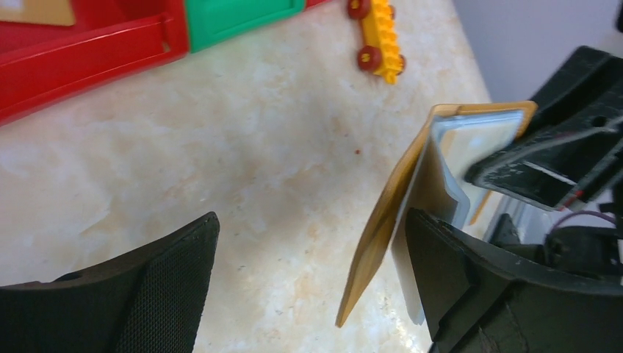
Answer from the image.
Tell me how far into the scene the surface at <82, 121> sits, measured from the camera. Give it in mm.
about 188 millimeters

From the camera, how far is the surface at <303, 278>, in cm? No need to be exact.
about 27 centimeters

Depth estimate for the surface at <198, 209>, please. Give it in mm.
about 223 millimeters

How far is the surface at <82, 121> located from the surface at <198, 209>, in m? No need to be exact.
about 0.09 meters

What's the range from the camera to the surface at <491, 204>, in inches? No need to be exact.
about 21 inches

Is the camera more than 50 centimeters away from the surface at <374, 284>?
no

